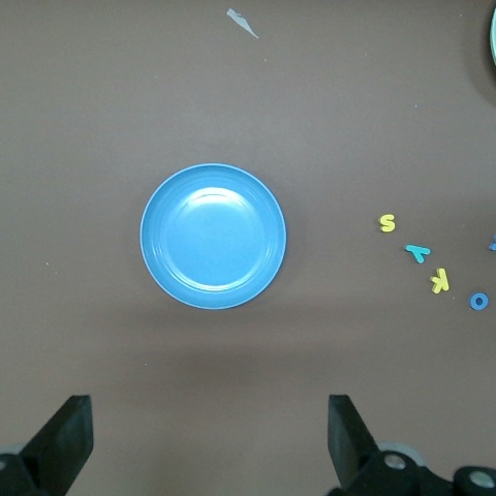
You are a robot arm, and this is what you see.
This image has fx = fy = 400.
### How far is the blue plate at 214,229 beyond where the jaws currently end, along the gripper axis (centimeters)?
Approximately 40.2 centimetres.

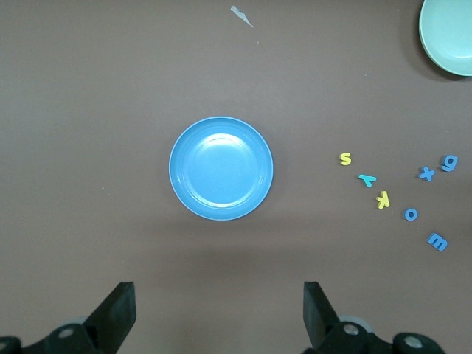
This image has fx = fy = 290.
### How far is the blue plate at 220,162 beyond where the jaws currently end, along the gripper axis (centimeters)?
Approximately 40.2 centimetres.

